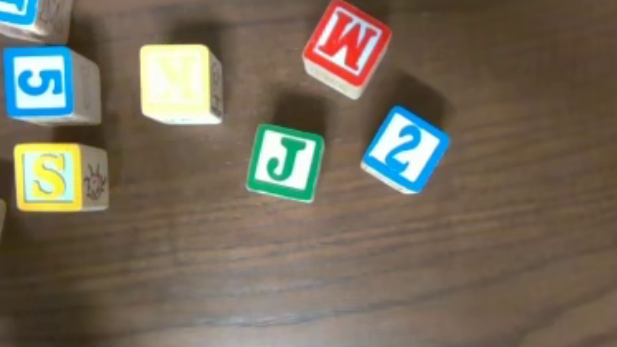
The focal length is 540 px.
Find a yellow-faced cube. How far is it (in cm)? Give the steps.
Pixel: (62, 169)
Opposite edges: (62, 144), (62, 210)
Size in pixels = 210 - 144 = 66 px
True size ≈ 2.9 cm
Depth = focal length × true size / size in pixels = 540 × 2.9 / 66 = 23.7 cm
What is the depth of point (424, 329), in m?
0.277
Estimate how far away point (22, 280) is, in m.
0.273
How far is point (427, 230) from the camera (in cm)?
27.3
